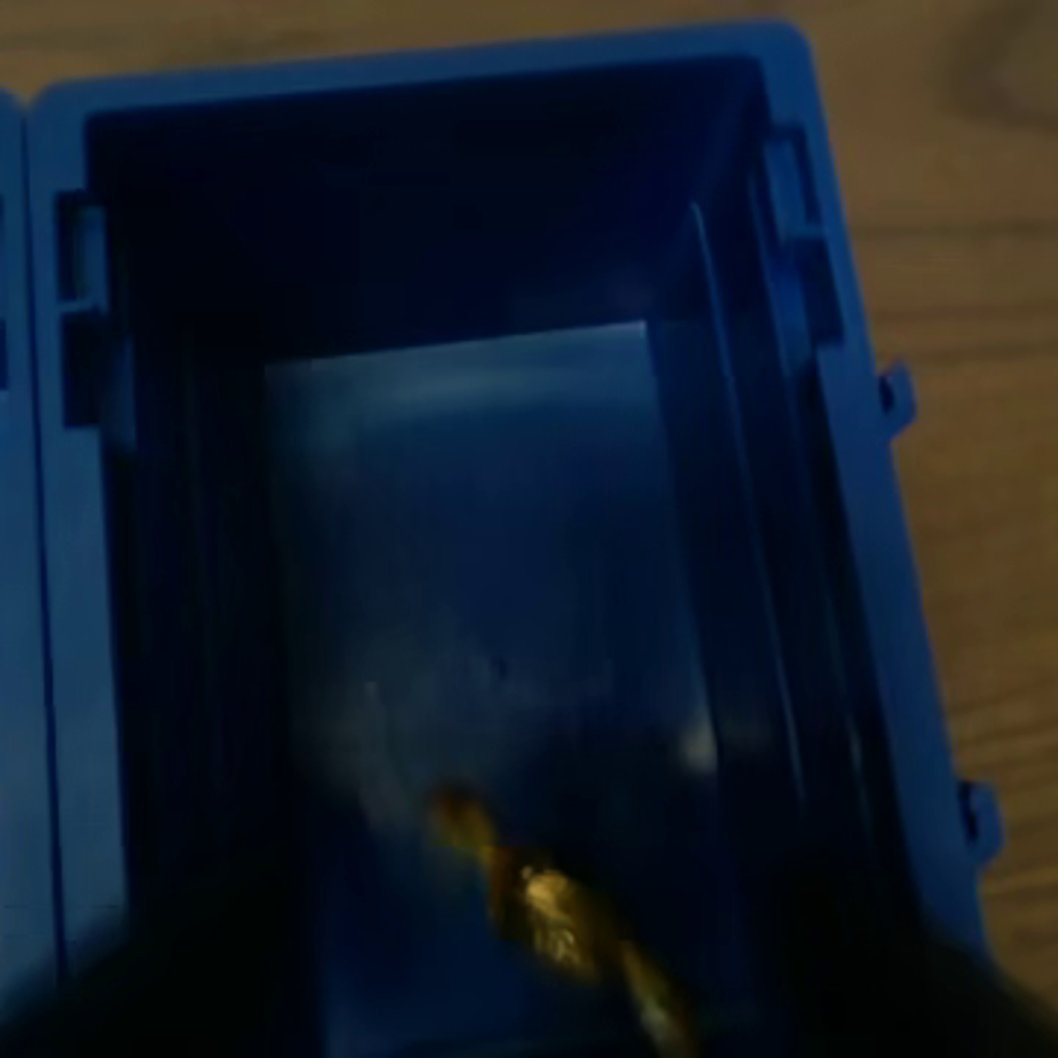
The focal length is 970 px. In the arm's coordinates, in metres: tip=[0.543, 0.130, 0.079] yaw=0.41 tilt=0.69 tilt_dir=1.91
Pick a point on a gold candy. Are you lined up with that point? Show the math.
Gold candy: at (545, 900)
Where the gripper would land, going straight down: (518, 785)
Error right in the image ≈ 0.006 m
Error up in the image ≈ -0.020 m
Image right, in the arm's axes = (cos(yaw), sin(yaw)) = (cos(0.41), sin(0.41)) = (0.917, 0.399)
Image up, in the arm's axes = (-sin(yaw), cos(yaw)) = (-0.399, 0.917)
Move = error right × image right + error up × image up = 0.006 × (0.917, 0.399) + (-0.020) × (-0.399, 0.917) = (0.013, -0.016) m
New position = tip + move = (0.543, 0.130) + (0.013, -0.016) = (0.556, 0.114) m
Distance to move = √(0.013² + (-0.016)²) = 0.021 m
Lined up (within 0.02 m)? 0.021 ≥ 0.02, so no
